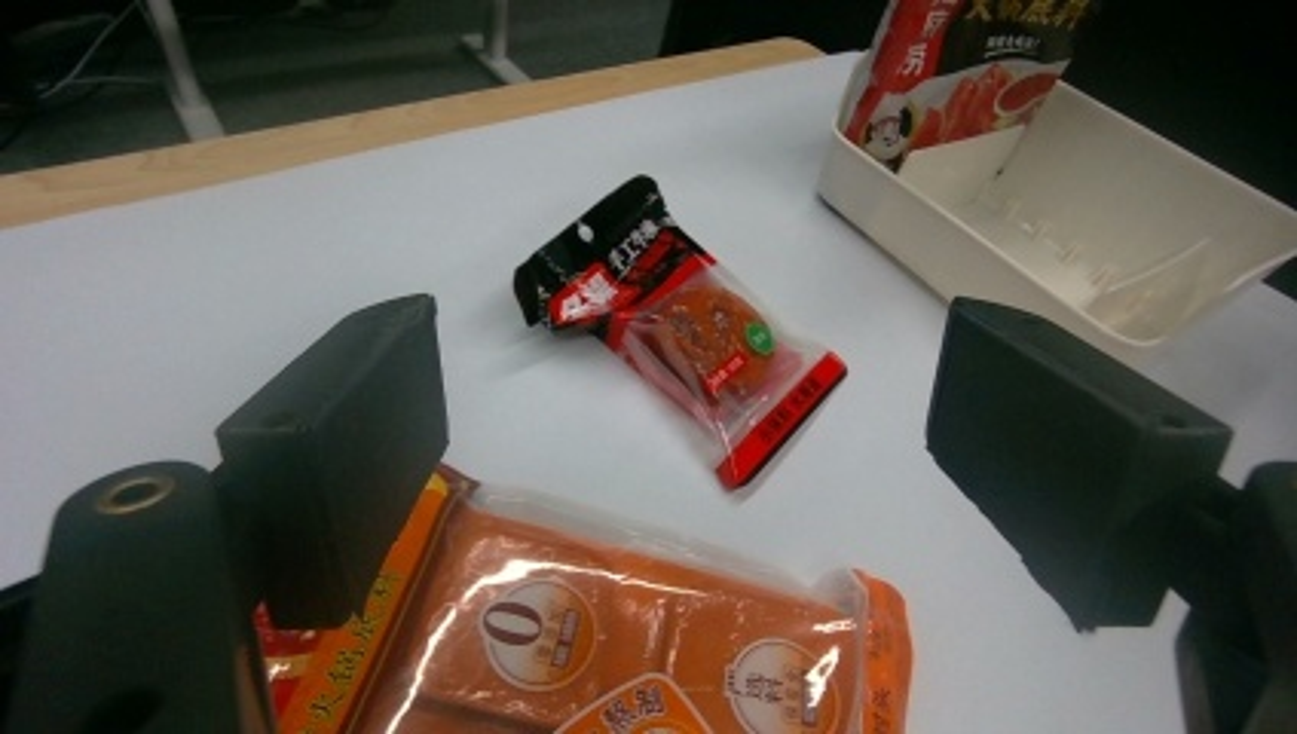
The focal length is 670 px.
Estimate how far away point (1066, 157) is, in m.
0.429
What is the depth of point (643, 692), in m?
0.204
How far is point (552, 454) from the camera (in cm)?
27.9
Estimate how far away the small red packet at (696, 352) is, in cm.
31.8
